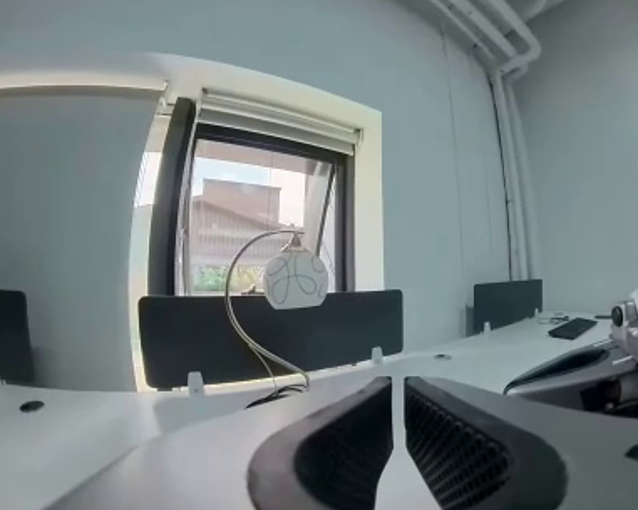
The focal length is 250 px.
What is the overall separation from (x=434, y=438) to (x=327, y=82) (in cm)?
114.5

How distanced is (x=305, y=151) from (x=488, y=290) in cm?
111.8

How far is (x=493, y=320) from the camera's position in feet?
3.454

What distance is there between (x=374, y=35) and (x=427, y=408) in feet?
5.092

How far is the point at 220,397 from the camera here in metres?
0.619

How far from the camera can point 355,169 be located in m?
1.196

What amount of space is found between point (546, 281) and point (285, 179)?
182.8 centimetres

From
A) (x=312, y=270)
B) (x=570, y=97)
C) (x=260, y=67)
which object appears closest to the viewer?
(x=312, y=270)

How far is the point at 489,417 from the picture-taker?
56 mm

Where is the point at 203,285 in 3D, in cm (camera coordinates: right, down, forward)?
(-50.0, 12.6, 110.5)

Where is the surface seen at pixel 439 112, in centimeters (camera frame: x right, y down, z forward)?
(63.0, -81.6, 119.0)

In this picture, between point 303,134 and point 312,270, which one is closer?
point 312,270

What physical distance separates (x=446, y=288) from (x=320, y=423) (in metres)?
1.205

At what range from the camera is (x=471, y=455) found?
0.054m

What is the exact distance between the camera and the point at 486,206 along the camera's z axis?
1.302m

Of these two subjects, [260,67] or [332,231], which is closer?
[260,67]

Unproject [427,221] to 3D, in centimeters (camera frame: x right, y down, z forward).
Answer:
(49.5, -15.9, 108.3)

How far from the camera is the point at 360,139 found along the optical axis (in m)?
1.152

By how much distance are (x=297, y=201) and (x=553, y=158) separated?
1.760 m

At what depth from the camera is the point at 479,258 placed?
1.228 m

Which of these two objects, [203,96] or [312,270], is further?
[203,96]

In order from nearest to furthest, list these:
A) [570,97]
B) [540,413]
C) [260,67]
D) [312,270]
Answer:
[540,413]
[312,270]
[260,67]
[570,97]

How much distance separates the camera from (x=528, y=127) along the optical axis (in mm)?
1350
